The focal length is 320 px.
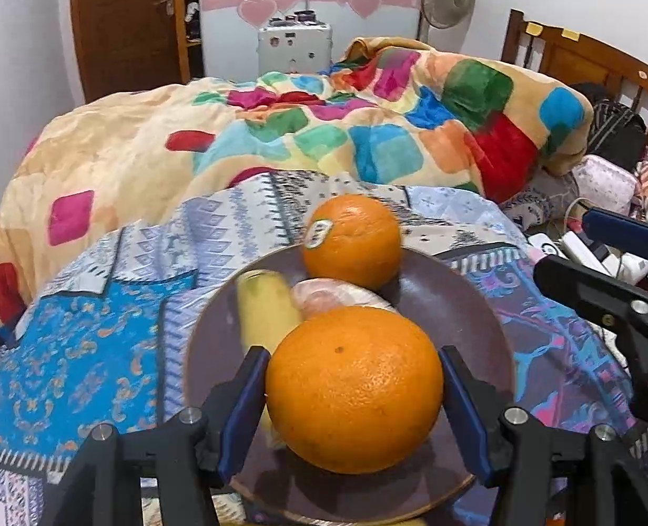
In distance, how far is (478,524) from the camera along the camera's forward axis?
4.39 inches

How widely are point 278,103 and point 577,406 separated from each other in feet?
2.61

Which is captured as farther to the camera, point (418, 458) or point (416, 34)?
point (416, 34)

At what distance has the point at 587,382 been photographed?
160 mm

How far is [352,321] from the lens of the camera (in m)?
0.10

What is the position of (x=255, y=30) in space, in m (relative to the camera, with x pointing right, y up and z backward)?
(-0.422, 1.312, -1.460)

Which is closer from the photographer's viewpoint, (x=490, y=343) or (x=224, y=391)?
(x=224, y=391)

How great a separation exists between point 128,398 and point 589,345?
0.33 metres

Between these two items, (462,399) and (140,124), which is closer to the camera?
(462,399)

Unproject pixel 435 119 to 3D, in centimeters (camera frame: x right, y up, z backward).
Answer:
(21.0, 28.0, -55.5)

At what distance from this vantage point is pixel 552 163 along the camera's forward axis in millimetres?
549

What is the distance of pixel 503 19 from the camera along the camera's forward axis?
1.09m

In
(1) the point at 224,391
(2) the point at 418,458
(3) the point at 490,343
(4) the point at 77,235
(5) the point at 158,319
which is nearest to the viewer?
(1) the point at 224,391

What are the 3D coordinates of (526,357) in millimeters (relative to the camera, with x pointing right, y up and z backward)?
(137, -65, -183)

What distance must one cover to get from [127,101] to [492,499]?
0.96 meters

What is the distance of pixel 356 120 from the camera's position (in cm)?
52.3

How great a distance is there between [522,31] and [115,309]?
1754 mm

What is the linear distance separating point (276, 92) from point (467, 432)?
0.90 metres

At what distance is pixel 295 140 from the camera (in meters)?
0.49

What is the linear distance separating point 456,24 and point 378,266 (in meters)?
1.83

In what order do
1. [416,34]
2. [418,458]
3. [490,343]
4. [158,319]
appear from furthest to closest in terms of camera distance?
1. [416,34]
2. [158,319]
3. [490,343]
4. [418,458]

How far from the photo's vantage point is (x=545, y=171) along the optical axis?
564 mm

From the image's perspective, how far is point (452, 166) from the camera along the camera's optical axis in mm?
466
